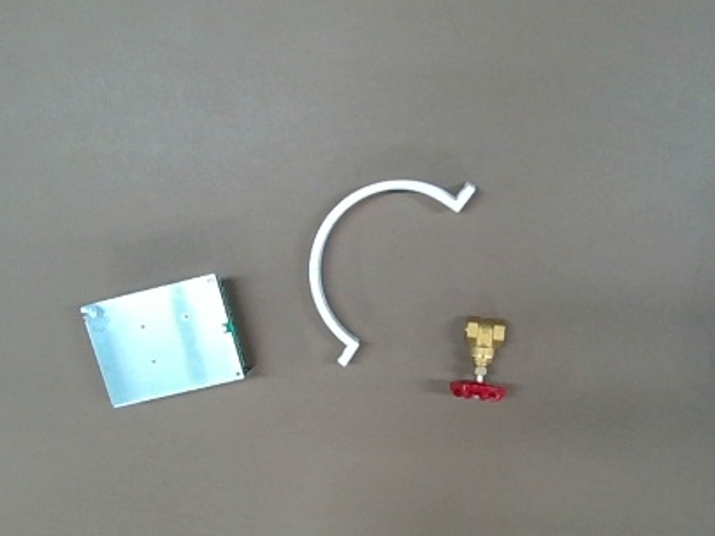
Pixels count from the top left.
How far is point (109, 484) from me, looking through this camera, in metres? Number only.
0.68

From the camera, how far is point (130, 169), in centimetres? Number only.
64

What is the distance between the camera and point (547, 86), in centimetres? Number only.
61

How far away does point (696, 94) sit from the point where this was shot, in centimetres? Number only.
60

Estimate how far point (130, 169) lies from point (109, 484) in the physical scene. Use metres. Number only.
0.31

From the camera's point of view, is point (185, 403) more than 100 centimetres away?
no

